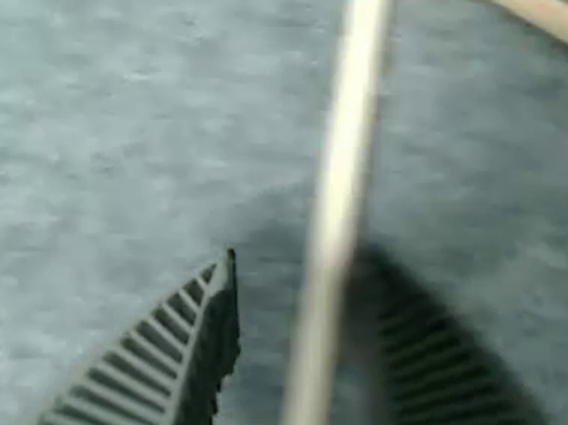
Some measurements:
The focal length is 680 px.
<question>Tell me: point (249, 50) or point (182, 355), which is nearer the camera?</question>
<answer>point (182, 355)</answer>
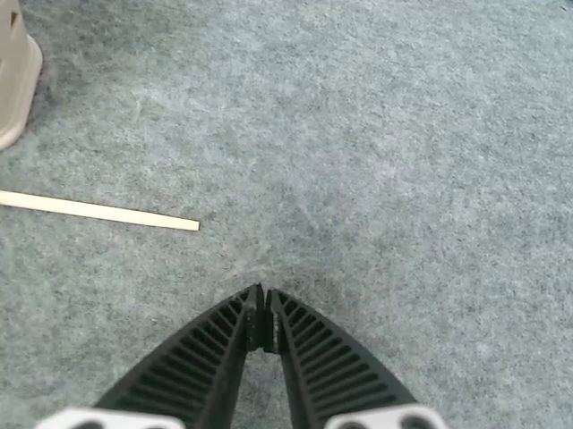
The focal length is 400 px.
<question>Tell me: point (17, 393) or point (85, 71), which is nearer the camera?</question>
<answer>point (17, 393)</answer>
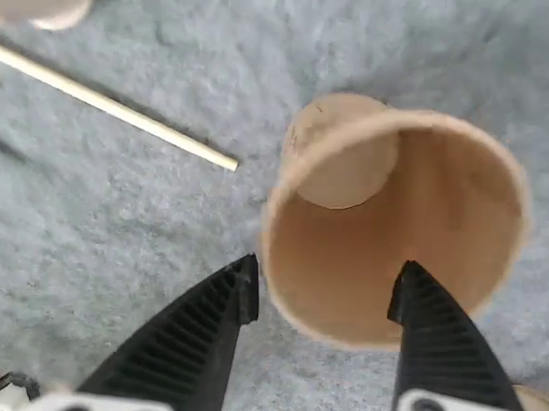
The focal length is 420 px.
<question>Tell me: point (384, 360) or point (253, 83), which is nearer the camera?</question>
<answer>point (253, 83)</answer>
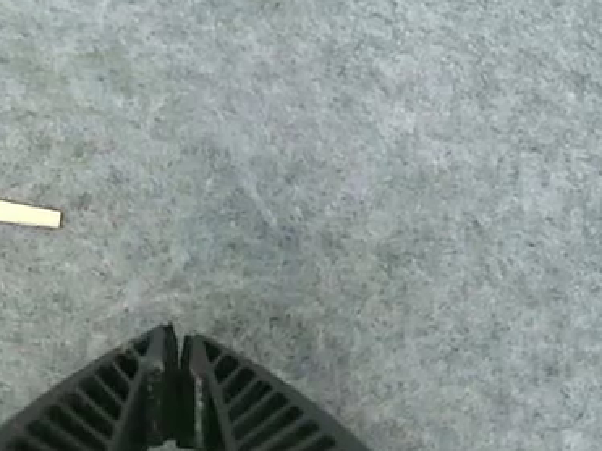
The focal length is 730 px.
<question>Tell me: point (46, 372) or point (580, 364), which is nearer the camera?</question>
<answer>point (46, 372)</answer>
